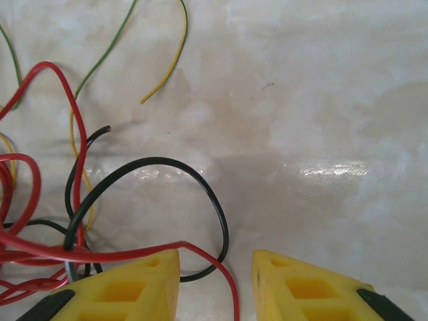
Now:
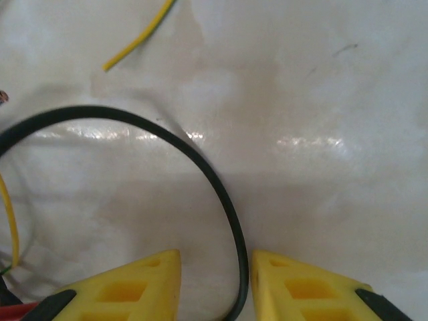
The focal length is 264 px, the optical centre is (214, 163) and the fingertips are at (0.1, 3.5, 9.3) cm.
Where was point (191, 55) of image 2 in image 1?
[185, 96]
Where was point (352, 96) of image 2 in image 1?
[274, 111]
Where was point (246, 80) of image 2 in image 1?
[215, 107]
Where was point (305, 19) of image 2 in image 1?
[243, 71]
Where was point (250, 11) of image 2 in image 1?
[214, 70]
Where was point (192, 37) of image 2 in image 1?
[185, 87]
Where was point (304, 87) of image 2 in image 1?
[247, 108]
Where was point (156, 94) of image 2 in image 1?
[167, 119]
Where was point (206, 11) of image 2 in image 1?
[191, 73]
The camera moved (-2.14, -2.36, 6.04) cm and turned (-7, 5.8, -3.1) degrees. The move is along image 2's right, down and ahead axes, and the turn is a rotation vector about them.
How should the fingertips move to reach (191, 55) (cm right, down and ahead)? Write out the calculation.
Match in image 1: (185, 96)
Lens distortion: small
Corrected for the turn = (185, 96) rotated by (7, -5.8, 3.1) degrees = (161, 57)
Parallax in x = 161 − 191 = -30 px
Pixels from centre = 161 − 214 = -53 px
Depth = (focal length × move right − pixels from centre × move ahead) ÷ parallax = (264 × (-2.14) − (-53) × 6.04) ÷ (-30) = (-564.96 − (-320.12)) ÷ (-30) = -244.84 ÷ (-30) = 8.2 cm
Right of the camera = (x − centre x) × depth ÷ focal length = (191 − 214) × 8.2 ÷ 264 = -0.7 cm
Down from the camera = (y − centre y) × depth ÷ focal length = (55 − 163) × 8.2 ÷ 264 = -3.4 cm
Offset = (right, down, depth) − fingertips = (-0.7, -3.4, 8.2) − (0.1, 3.5, 9.3) = (-0.8, -6.9, -1.1) cm
Would the fingertips close on that exact spot? no
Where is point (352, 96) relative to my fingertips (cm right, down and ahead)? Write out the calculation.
Match in image 1: (274, 111)
Lens distortion: small
Corrected for the turn = (274, 111) rotated by (7, -5.8, 3.1) degrees = (251, 80)
Parallax in x = 251 − 352 = -101 px
Pixels from centre = 251 − 214 = 37 px
Depth = (focal length × move right − pixels from centre × move ahead) ÷ parallax = (264 × (-2.14) − 37 × 6.04) ÷ (-101) = (-564.96 − 223.48) ÷ (-101) = -788.44 ÷ (-101) = 7.8 cm
Right of the camera = (x − centre x) × depth ÷ focal length = (352 − 214) × 7.8 ÷ 264 = 4.1 cm
Down from the camera = (y − centre y) × depth ÷ focal length = (96 − 163) × 7.8 ÷ 264 = -2.0 cm
Offset = (right, down, depth) − fingertips = (4.1, -2.0, 7.8) − (0.1, 3.5, 9.3) = (4.0, -5.5, -1.5) cm
Would the fingertips close on that exact spot? no
